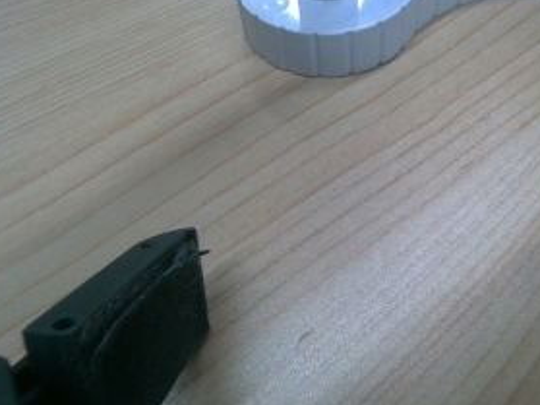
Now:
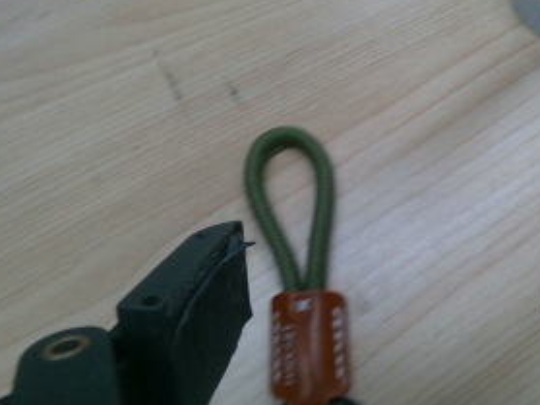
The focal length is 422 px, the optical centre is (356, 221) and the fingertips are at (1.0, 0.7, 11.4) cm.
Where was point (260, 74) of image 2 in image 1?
out of view
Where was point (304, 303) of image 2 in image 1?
out of view
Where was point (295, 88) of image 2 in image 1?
out of view
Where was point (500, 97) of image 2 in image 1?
[207, 149]
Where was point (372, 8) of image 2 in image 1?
[58, 49]
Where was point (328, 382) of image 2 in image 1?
out of view
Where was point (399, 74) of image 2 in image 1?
[68, 131]
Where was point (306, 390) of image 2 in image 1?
out of view
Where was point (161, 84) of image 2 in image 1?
out of view
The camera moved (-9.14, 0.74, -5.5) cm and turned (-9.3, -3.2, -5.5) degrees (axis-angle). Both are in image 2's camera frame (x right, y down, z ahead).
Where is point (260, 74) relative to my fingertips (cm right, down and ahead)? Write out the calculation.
Same point in image 1: out of view, so can't triangulate
Estimated depth ~ 17.6 cm
Right of the camera = (x - centre x) * depth / focal length = (260 - 356) * 17.6 / 422 = -4.0 cm
Down from the camera = (y - centre y) * depth / focal length = (74 - 221) * 17.6 / 422 = -6.1 cm
Offset = (right, down, depth) - fingertips = (-4.0, -6.1, 17.6) - (1.0, 0.7, 11.4) = (-5.0, -6.8, 6.2) cm
Between the fingers? no
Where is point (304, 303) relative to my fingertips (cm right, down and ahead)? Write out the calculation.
Same point in image 1: out of view, so can't triangulate
Estimated depth ~ 13.4 cm
Right of the camera = (x - centre x) * depth / focal length = (304 - 356) * 13.4 / 422 = -1.7 cm
Down from the camera = (y - centre y) * depth / focal length = (303 - 221) * 13.4 / 422 = 2.6 cm
Offset = (right, down, depth) - fingertips = (-1.7, 2.6, 13.4) - (1.0, 0.7, 11.4) = (-2.7, 1.9, 2.0) cm
Between the fingers? no
